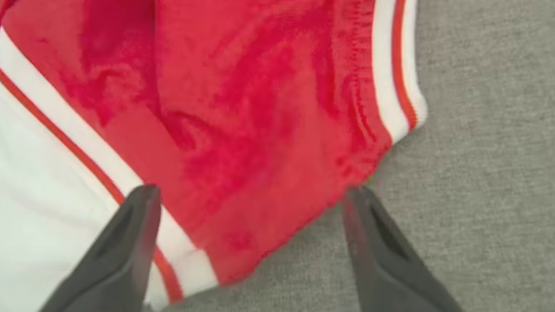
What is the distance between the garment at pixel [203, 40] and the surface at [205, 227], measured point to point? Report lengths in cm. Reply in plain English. 7.3 cm or so.
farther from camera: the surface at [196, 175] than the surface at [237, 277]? Yes.
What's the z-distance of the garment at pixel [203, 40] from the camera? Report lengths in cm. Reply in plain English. Close to 16.6 cm.
